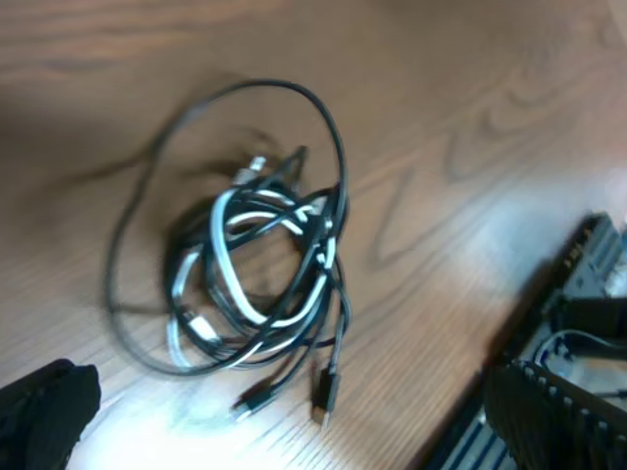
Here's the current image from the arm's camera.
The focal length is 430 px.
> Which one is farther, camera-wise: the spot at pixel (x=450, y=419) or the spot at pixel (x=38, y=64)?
spot at pixel (x=450, y=419)
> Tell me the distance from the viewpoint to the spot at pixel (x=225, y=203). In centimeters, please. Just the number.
23.9
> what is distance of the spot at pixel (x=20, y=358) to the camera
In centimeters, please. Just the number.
22.0
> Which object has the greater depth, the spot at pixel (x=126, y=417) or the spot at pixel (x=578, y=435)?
spot at pixel (x=126, y=417)
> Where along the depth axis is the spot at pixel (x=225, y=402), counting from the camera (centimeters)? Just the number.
27.9
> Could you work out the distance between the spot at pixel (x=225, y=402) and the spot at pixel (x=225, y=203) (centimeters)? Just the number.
13.6
